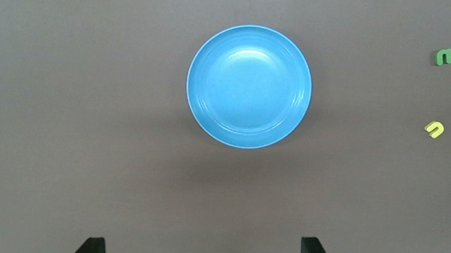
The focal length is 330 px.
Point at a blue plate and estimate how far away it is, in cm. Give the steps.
Position in the image: (250, 80)
Edge pixels: (205, 130), (293, 43)
Size in the image = √((293 - 205)² + (130 - 43)²) = 124 px
Real size ≈ 19.7 cm
Distance from the camera = focal length × real size / size in the image = 330 × 19.7 / 124 = 52.4 cm
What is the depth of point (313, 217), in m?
0.60
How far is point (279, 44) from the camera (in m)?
0.52
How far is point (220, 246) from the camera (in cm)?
61.7
